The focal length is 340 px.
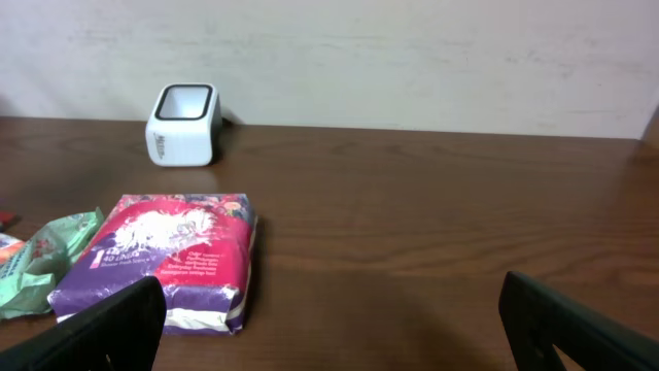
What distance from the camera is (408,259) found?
0.33 m

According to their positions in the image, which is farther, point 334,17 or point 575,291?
point 334,17

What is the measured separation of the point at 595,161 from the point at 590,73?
0.14 metres

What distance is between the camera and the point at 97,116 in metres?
0.61

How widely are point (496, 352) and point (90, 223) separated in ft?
1.19

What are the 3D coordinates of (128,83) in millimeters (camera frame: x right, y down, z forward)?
(-344, -173, 575)

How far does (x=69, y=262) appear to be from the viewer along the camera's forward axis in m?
0.29

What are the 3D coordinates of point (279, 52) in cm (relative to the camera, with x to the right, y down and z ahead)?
(-7.6, -21.3, 54.0)

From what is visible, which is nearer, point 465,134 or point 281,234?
point 281,234

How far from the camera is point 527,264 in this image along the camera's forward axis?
33.1cm

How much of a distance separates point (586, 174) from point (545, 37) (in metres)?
0.22

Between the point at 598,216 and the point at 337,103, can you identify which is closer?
the point at 598,216

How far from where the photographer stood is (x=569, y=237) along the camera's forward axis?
1.203 ft

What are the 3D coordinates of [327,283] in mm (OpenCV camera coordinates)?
(1, 91, 304)

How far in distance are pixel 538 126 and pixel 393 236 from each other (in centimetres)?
41.5

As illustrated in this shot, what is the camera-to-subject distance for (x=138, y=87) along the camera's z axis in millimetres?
578

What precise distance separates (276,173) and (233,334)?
0.25 metres

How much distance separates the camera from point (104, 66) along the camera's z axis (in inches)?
22.04

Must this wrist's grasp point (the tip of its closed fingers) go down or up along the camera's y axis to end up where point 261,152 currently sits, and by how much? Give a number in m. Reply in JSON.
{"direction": "up", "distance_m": 0.085}

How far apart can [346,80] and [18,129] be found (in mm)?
576

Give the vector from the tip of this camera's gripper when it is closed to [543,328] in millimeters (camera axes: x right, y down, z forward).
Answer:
(51, -1, -18)

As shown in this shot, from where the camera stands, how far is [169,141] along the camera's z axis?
453 millimetres

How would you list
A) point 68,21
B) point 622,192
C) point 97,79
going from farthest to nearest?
point 97,79 → point 68,21 → point 622,192

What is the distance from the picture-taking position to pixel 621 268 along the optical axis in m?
0.33

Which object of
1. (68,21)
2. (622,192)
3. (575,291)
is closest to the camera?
(575,291)

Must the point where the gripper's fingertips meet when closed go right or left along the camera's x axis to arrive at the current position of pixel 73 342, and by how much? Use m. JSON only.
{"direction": "left", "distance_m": 0.048}

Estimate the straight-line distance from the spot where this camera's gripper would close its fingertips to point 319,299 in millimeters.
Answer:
205
